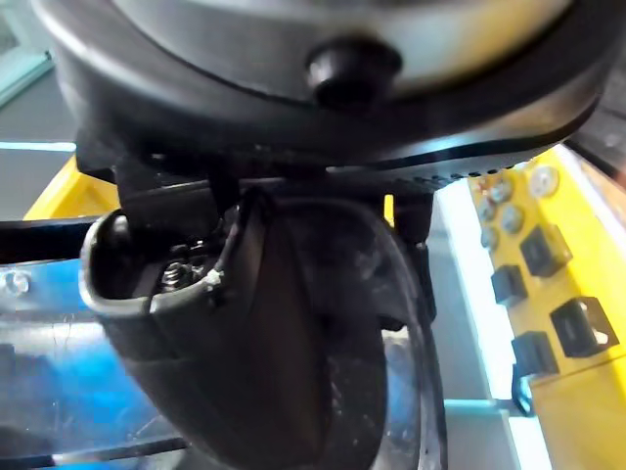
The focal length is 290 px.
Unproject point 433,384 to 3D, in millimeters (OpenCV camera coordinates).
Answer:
(36, 46, 94)

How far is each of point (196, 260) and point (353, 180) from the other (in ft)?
0.141

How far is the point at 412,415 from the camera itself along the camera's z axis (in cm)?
9.4

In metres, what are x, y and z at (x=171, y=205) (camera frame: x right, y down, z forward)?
(-0.033, -0.008, 0.065)

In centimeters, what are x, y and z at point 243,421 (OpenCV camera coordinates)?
(-1.8, 4.2, 6.9)

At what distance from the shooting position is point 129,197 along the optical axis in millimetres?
65

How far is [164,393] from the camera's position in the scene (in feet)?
0.198

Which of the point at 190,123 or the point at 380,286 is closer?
the point at 190,123

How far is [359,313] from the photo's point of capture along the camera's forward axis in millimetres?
103

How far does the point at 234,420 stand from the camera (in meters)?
0.068

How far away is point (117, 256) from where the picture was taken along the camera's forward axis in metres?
0.066

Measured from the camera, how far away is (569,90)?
55 mm

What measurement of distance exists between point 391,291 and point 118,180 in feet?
0.280

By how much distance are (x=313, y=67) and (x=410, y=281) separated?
0.074m

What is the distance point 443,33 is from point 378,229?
0.063 meters

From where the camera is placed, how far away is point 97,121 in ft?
0.202

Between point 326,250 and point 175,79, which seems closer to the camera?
point 175,79

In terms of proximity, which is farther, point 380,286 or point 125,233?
point 380,286

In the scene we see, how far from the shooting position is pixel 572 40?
5.0cm

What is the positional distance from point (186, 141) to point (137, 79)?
1.3 centimetres
